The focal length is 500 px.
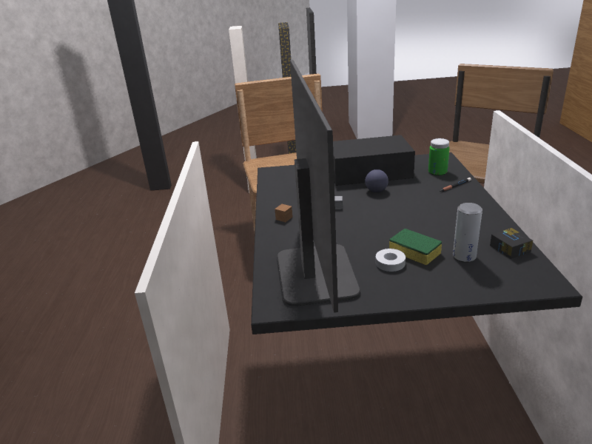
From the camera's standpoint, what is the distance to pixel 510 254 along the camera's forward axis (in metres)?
1.17

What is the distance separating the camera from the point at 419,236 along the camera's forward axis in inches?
48.15

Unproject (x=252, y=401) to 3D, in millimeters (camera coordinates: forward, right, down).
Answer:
(1776, -154, 636)

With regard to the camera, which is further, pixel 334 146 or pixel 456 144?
pixel 456 144

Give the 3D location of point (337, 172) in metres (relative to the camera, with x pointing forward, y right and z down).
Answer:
(1.568, 0.129, -0.156)

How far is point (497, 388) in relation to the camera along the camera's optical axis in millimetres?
1754

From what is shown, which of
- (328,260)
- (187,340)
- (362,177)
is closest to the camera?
(328,260)

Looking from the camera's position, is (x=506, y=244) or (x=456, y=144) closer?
(x=506, y=244)

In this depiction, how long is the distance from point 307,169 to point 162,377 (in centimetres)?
54.1

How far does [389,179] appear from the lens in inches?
62.87

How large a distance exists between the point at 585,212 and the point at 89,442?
1.65 meters

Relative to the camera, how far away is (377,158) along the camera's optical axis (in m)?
1.56

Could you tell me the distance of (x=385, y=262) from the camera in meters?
1.16

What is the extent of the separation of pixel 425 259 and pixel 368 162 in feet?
1.60

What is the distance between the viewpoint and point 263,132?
98.83 inches

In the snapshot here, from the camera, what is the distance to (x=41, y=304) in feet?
7.76

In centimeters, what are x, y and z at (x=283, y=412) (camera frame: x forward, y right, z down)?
(172.5, -4.2, 65.6)

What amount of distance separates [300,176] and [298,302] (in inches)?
10.56

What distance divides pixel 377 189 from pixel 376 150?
0.15 meters

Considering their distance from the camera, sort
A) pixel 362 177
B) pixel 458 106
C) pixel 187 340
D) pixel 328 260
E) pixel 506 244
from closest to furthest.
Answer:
pixel 328 260, pixel 506 244, pixel 187 340, pixel 362 177, pixel 458 106

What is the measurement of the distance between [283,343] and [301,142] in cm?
111.8

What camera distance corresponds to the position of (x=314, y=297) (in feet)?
3.54

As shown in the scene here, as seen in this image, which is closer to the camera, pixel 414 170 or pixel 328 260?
pixel 328 260
